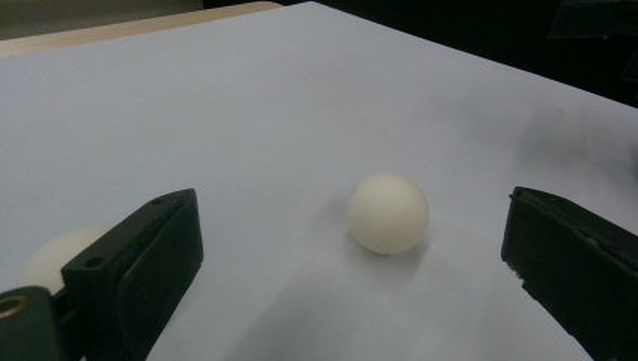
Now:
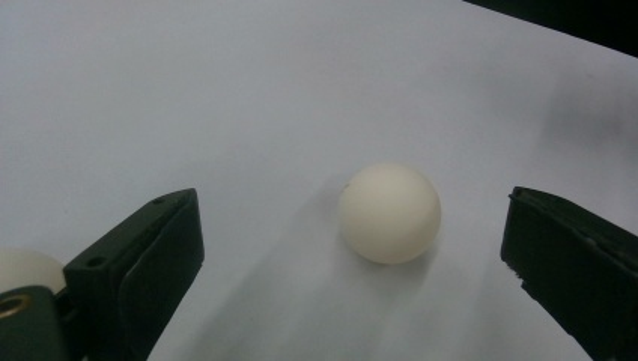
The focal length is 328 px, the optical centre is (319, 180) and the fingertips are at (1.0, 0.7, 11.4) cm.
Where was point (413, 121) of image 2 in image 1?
[406, 146]
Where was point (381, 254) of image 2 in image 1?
[382, 245]
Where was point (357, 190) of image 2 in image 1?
[363, 194]
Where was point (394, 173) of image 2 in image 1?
[394, 181]
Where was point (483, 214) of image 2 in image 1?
[468, 220]
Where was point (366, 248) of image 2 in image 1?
[370, 240]
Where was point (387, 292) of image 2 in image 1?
[389, 280]
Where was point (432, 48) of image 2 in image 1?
[422, 87]
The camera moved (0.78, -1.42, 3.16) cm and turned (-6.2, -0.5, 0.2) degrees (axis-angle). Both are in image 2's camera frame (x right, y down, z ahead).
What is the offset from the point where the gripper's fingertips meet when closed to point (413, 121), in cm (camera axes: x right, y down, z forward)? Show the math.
Match in image 1: (406, 146)
Lens distortion: small
With the camera's turn undone = (406, 146) rotated by (6.2, 0.5, -0.2) degrees = (410, 109)
Parallax in y = 109 - 121 = -12 px
Pixels from centre = 109 - 180 = -71 px
Depth = (focal length * move down - pixels from centre * move ahead) / parallax = (328 * (-1.42) - (-71) * 3.16) / (-12) = (-465.76 - (-224.36)) / (-12) = -241.4 / (-12) = 20.1 cm
Right of the camera = (x - centre x) * depth / focal length = (413 - 319) * 20.1 / 328 = 5.8 cm
Down from the camera = (y - centre y) * depth / focal length = (121 - 180) * 20.1 / 328 = -3.6 cm
Offset = (right, down, depth) - fingertips = (5.8, -3.6, 20.1) - (1.0, 0.7, 11.4) = (4.8, -4.3, 8.7) cm
Between the fingers? no
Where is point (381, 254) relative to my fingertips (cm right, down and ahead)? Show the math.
Match in image 1: (382, 245)
Lens distortion: small
With the camera's turn undone = (382, 245) rotated by (6.2, 0.5, -0.2) degrees = (384, 209)
Parallax in y = 209 - 254 = -45 px
Pixels from centre = 209 - 180 = 29 px
Depth = (focal length * move down - pixels from centre * move ahead) / parallax = (328 * (-1.42) - 29 * 3.16) / (-45) = (-465.76 - 91.64) / (-45) = -557.4 / (-45) = 12.4 cm
Right of the camera = (x - centre x) * depth / focal length = (381 - 319) * 12.4 / 328 = 2.3 cm
Down from the camera = (y - centre y) * depth / focal length = (254 - 180) * 12.4 / 328 = 2.8 cm
Offset = (right, down, depth) - fingertips = (2.3, 2.8, 12.4) - (1.0, 0.7, 11.4) = (1.3, 2.1, 1.0) cm
Between the fingers? no
